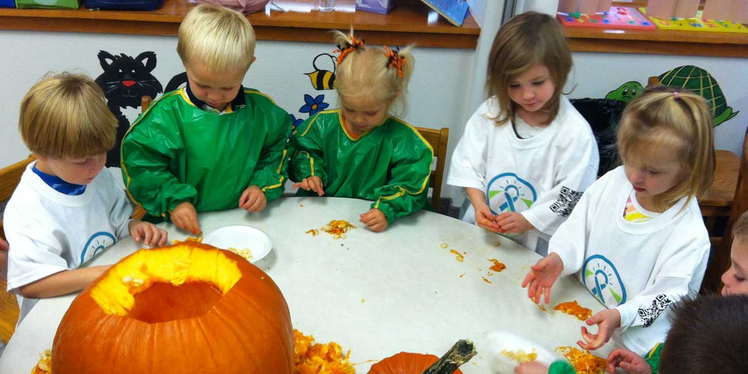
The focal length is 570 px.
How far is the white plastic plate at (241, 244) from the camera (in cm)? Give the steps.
Edge pixels: (212, 231), (269, 253)
Physical size ≈ 14.7 cm
Apparent size = √((269 − 212)² + (253 − 231)²) = 61 px
Distance from the camera = focal length × physical size ÷ apparent size = 570 × 14.7 ÷ 61 = 137.4 cm
